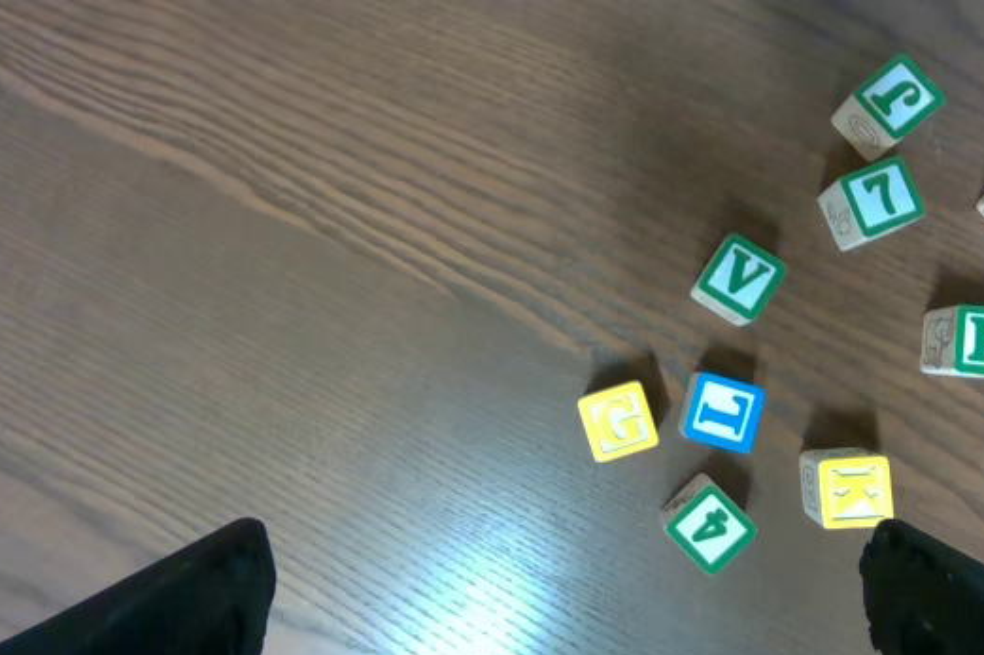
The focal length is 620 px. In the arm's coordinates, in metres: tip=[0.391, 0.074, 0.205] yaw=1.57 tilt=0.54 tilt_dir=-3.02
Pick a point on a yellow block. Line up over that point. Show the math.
Yellow block: at (614, 408)
Spot straight below the gripper: (586, 446)
Offset right in the picture ≈ 0.012 m
Offset up in the picture ≈ 0.017 m
Picture right, in the arm's axes = (cos(yaw), sin(yaw)) = (cos(1.57), sin(1.57)) = (0.001, 1.000)
Picture up, in the arm's axes = (-sin(yaw), cos(yaw)) = (-1.000, 0.001)
Move = offset right × picture right + offset up × picture up = 0.012 × (0.001, 1.000) + 0.017 × (-1.000, 0.001) = (-0.017, 0.012) m
New position = tip + move = (0.391, 0.074) + (-0.017, 0.012) = (0.374, 0.086) m
Length of the move = √((-0.017)² + 0.012²) = 0.021 m
Lined up before the move (within 0.02 m)? 0.021 ≥ 0.02, so no
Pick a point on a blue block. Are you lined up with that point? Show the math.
Blue block: at (722, 408)
Spot straight below the gripper: (586, 446)
Offset right in the picture ≈ 0.059 m
Offset up in the picture ≈ 0.018 m
Picture right, in the arm's axes = (cos(yaw), sin(yaw)) = (cos(1.57), sin(1.57)) = (0.001, 1.000)
Picture up, in the arm's axes = (-sin(yaw), cos(yaw)) = (-1.000, 0.001)
Move = offset right × picture right + offset up × picture up = 0.059 × (0.001, 1.000) + 0.018 × (-1.000, 0.001) = (-0.018, 0.059) m
New position = tip + move = (0.391, 0.074) + (-0.018, 0.059) = (0.373, 0.133) m
Length of the move = √((-0.018)² + 0.059²) = 0.062 m
Lined up (within 0.02 m)? 0.062 ≥ 0.02, so no
